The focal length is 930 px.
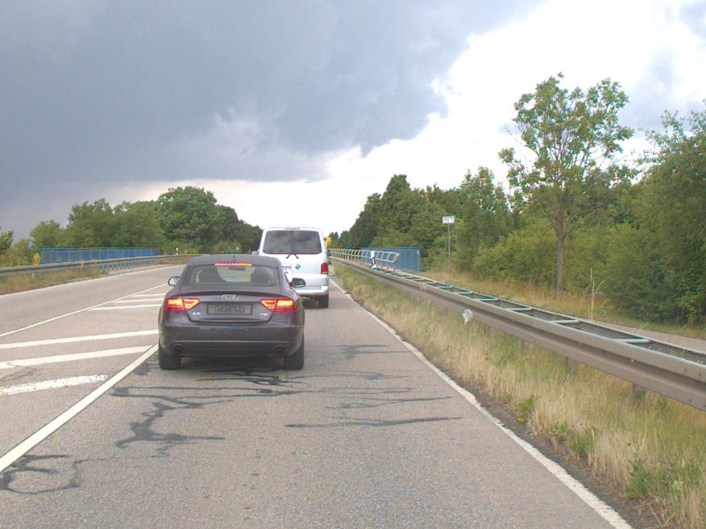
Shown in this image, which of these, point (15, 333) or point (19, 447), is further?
point (15, 333)

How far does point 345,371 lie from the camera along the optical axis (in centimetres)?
1164

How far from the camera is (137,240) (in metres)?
73.6

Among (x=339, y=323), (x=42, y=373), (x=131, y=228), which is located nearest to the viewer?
(x=42, y=373)

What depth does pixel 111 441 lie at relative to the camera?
7.25 metres

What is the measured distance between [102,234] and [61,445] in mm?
68408

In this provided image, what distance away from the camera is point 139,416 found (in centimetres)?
838

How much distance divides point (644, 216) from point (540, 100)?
998 cm

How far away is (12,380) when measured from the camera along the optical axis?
10.5 meters

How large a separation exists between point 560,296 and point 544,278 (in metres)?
4.35

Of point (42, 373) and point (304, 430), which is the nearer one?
point (304, 430)

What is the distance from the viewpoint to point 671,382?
22.4 feet

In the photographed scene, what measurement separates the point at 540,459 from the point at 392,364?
5.31m

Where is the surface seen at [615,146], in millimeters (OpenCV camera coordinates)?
(7799, -3332, 27890)

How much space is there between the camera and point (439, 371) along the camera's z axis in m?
11.6

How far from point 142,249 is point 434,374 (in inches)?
2323

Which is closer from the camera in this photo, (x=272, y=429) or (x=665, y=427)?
(x=665, y=427)

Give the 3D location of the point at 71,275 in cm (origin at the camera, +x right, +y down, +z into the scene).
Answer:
(-1194, 42, 3892)

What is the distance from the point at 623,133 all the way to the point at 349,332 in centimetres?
1361

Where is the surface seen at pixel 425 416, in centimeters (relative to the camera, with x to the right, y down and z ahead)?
(66, 133, 858)

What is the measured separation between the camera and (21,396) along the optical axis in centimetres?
935

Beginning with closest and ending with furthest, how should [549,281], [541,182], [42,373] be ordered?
[42,373]
[541,182]
[549,281]

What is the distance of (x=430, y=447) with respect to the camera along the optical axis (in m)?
7.26
